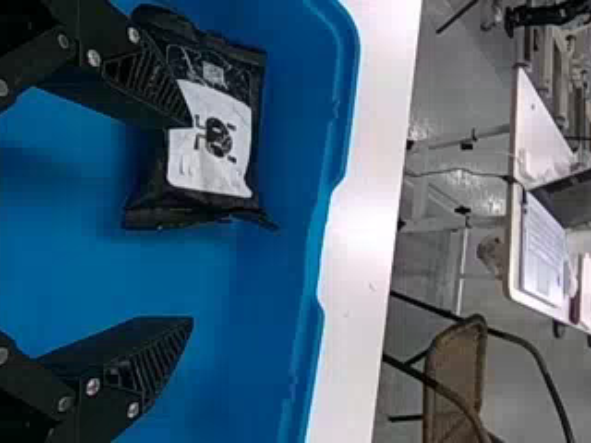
* **range to point (575, 93):** 4218 mm
* **point (325, 364) vs point (211, 287) nearer:** point (211, 287)
* **point (530, 144) depth value:** 991 mm
* **distance between point (325, 364) and point (187, 290):** 158 mm
* **3D distance between point (257, 126) and point (484, 96):** 2761 mm
* **farthest of point (187, 290) and point (484, 96):** point (484, 96)
* **depth to point (257, 126):** 272 mm
* **real distance point (530, 144) to point (211, 287):** 1005 mm
